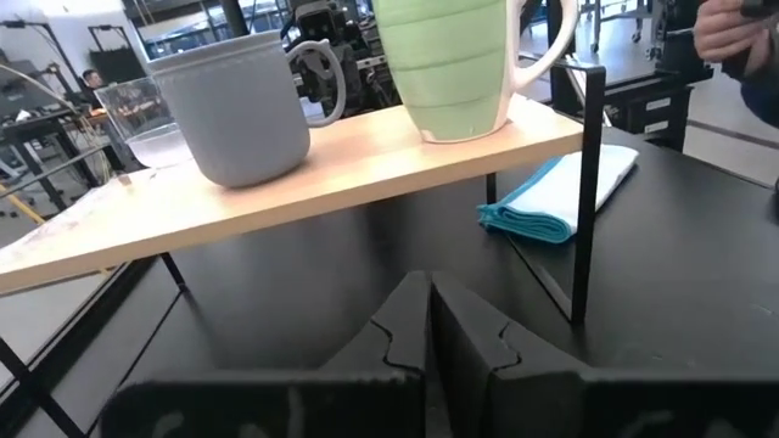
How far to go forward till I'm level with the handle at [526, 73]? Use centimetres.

About 17.2 cm.

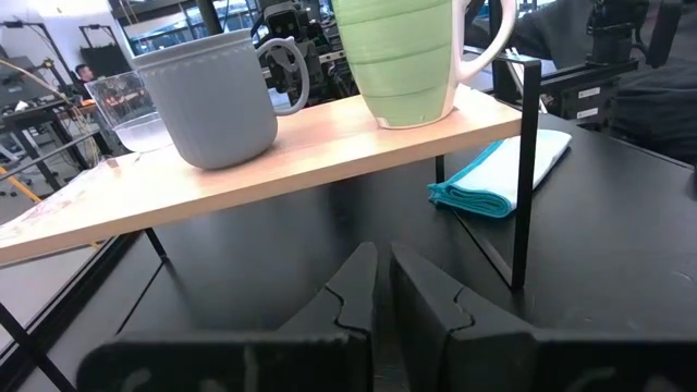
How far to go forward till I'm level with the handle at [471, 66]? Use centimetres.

About 17.2 cm.

